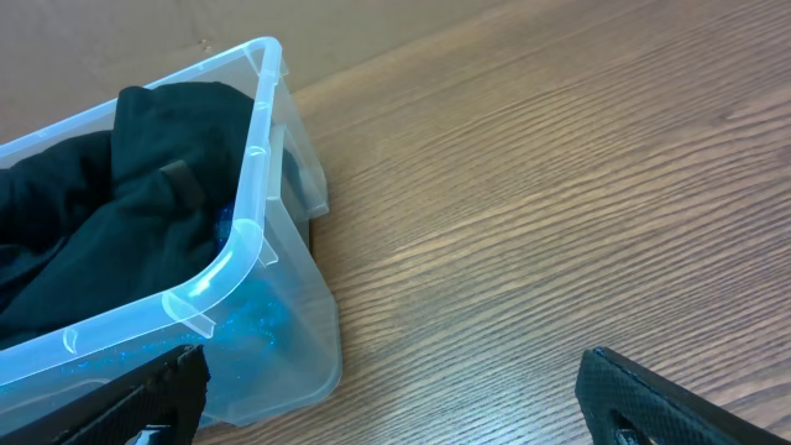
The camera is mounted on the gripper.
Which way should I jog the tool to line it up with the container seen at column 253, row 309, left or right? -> Left
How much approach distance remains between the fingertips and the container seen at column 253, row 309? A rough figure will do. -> Approximately 7 cm
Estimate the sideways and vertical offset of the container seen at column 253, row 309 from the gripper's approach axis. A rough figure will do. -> Left by 6 cm / down by 4 cm
